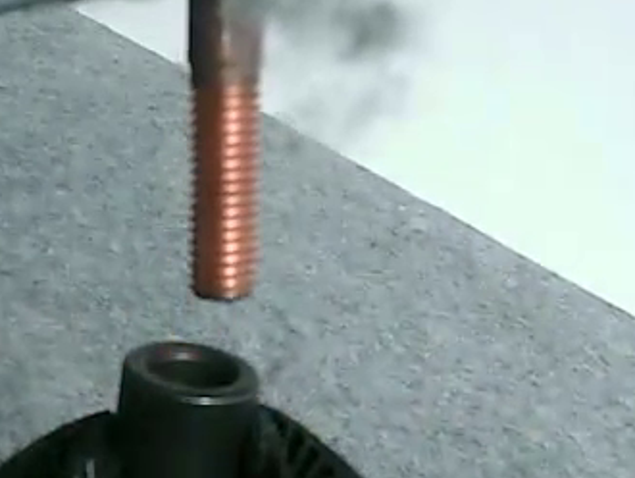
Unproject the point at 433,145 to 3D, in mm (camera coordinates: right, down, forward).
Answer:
(59, -48, 458)

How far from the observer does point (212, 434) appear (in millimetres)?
113

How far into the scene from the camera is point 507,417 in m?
0.343

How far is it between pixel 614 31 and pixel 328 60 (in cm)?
13.7

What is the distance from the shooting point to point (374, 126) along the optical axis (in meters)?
0.466

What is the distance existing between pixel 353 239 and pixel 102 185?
11.9cm

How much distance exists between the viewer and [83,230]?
33.2cm

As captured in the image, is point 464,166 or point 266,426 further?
point 464,166

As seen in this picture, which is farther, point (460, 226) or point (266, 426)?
point (460, 226)

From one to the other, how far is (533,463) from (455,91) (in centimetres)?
19.5

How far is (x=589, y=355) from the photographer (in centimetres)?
40.5

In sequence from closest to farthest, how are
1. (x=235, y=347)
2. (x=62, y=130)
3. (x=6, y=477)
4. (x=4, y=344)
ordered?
(x=6, y=477), (x=4, y=344), (x=235, y=347), (x=62, y=130)

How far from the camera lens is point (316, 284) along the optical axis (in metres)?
0.366

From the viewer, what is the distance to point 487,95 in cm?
43.8

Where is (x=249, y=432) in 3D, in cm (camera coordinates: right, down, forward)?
(-0.9, 2.7, 11.9)

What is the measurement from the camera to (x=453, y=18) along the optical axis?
0.430m

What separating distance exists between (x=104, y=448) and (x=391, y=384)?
22.5 centimetres

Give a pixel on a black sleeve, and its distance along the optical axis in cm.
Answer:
[176,469], 11.3 cm
